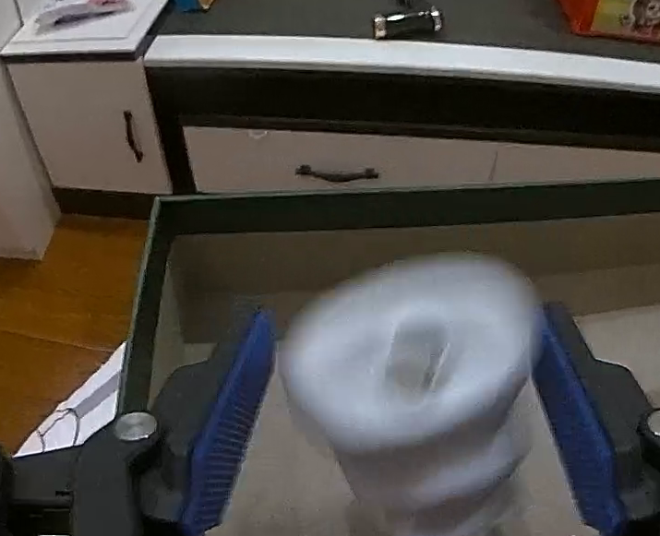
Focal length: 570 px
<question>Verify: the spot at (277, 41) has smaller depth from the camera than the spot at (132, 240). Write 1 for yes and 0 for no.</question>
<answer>1</answer>
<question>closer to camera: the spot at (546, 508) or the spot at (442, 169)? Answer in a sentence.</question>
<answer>Checking the spot at (546, 508) against the spot at (442, 169), the one with less depth is the spot at (546, 508).</answer>
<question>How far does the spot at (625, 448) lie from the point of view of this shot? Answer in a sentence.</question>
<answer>The spot at (625, 448) sits 7 centimetres from the camera.</answer>
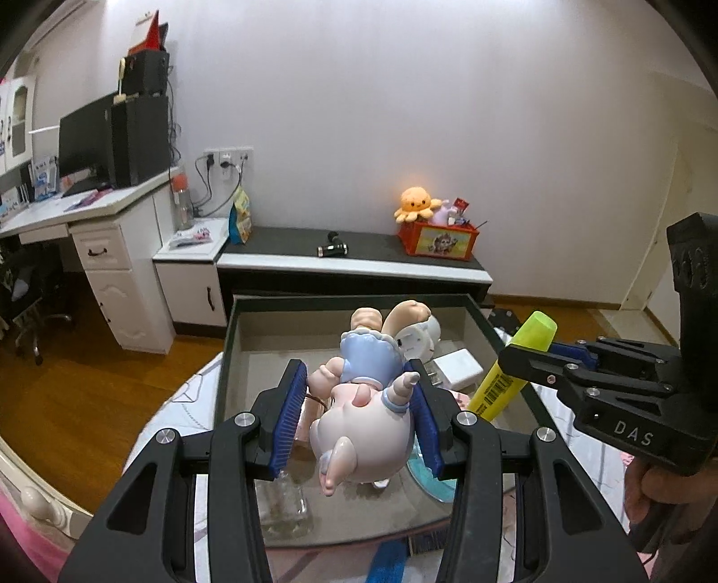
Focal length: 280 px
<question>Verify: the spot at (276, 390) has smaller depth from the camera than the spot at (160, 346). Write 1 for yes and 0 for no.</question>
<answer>1</answer>
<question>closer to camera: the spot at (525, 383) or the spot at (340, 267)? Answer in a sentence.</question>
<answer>Checking the spot at (525, 383) against the spot at (340, 267), the one with less depth is the spot at (525, 383).</answer>
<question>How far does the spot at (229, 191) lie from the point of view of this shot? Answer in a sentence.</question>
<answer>The spot at (229, 191) sits 113 centimetres from the camera.</answer>
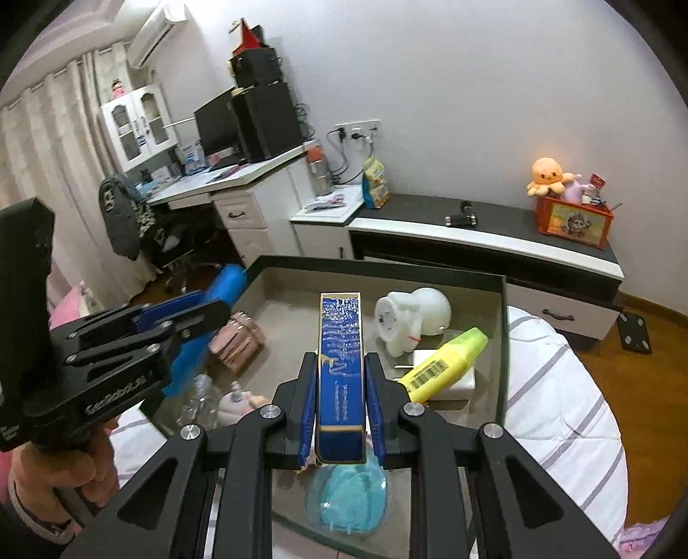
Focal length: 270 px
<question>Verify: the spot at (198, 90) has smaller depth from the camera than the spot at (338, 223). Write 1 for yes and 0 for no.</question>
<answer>0</answer>
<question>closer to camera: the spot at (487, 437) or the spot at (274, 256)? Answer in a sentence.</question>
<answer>Checking the spot at (487, 437) against the spot at (274, 256), the one with less depth is the spot at (487, 437).</answer>
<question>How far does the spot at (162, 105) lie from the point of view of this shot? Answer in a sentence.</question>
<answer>The spot at (162, 105) sits 145 centimetres from the camera.</answer>
